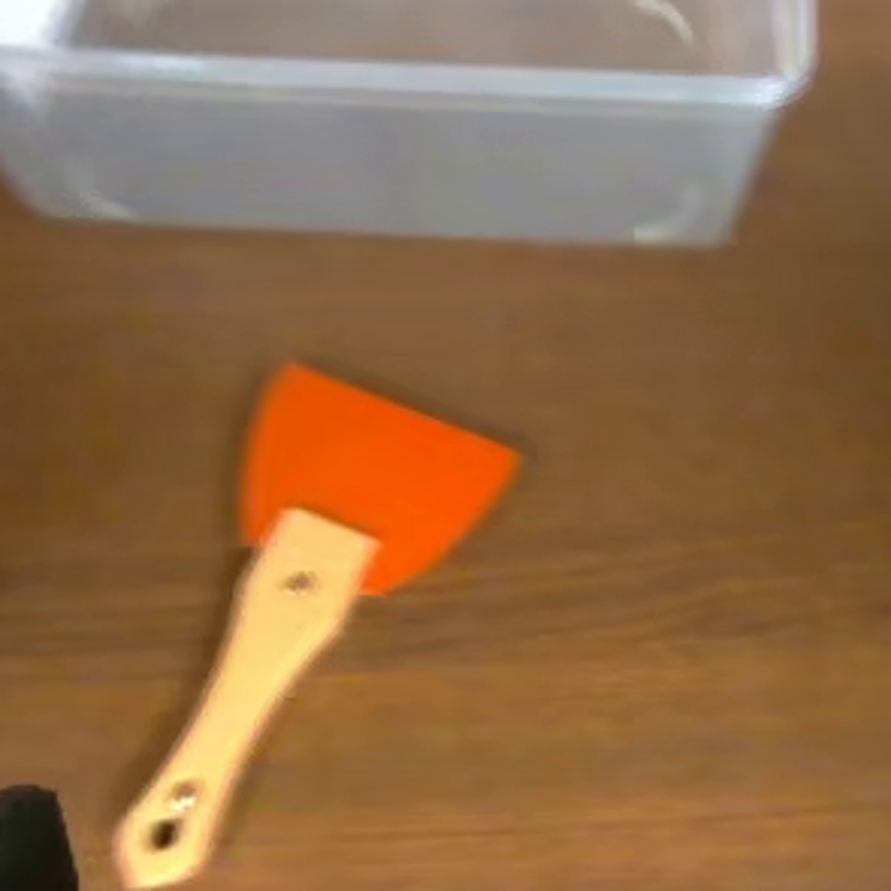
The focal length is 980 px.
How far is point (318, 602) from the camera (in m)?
0.330
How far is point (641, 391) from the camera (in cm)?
38.5
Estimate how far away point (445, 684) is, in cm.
33.5
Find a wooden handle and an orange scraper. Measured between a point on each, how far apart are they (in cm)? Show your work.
Wooden handle: at (300, 590), depth: about 33.2 cm
Orange scraper: at (373, 481), depth: about 35.2 cm
Gap in the image plane: about 4.3 cm
Depth gap = 35.2 - 33.2 = 2.0 cm
Total distance = sqrt(gap in the image plane^2 + depth gap^2) = sqrt(4.3^2 + 2.0^2) = 4.7 cm
